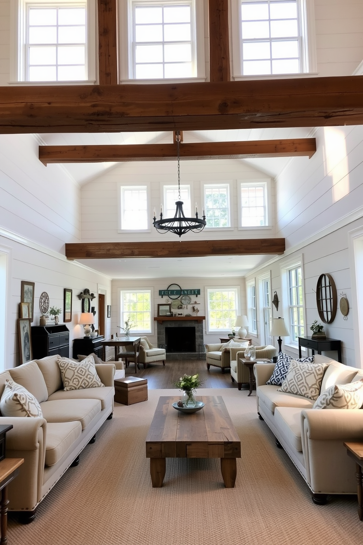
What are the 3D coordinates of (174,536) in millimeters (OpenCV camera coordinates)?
(-43, 1660, 2275)

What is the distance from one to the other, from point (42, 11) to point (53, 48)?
0.48 metres

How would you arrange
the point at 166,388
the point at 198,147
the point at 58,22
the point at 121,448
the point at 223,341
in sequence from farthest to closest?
the point at 223,341
the point at 166,388
the point at 198,147
the point at 58,22
the point at 121,448

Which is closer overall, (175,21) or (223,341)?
(175,21)

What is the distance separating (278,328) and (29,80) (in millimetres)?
5137

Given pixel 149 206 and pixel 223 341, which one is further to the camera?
pixel 223 341

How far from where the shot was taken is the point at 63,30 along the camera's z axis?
459 centimetres

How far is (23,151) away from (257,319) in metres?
6.91

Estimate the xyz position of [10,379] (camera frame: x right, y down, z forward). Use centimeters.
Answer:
(-156, 97, 330)

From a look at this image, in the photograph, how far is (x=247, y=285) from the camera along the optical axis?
11.6 meters

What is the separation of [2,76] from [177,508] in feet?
17.0

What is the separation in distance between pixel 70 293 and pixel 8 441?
16.0 ft

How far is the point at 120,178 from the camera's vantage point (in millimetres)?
7820

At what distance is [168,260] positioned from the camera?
8.32m

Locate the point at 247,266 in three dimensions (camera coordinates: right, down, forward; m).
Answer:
(1.73, -0.16, 9.52)

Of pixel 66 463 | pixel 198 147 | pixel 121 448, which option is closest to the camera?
pixel 66 463

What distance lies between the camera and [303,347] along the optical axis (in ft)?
18.4

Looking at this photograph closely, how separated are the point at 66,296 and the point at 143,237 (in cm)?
199

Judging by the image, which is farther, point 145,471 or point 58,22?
point 58,22

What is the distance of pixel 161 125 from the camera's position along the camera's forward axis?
306 cm

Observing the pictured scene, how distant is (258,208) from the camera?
7723 millimetres

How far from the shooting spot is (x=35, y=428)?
8.04 ft

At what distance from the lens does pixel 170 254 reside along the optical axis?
7008 millimetres
